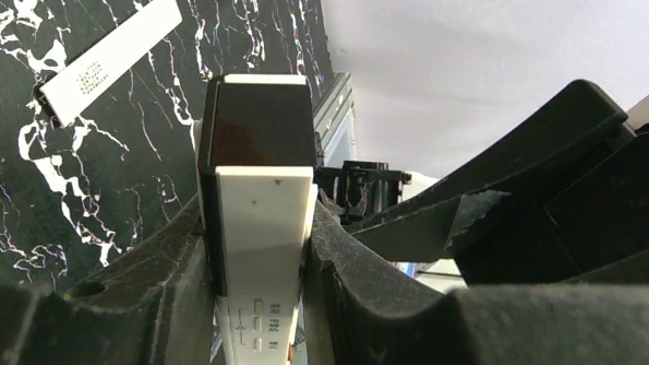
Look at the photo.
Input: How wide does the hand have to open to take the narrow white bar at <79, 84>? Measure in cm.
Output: 2.8 centimeters
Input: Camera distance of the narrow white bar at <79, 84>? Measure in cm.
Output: Depth: 30.1 centimeters.
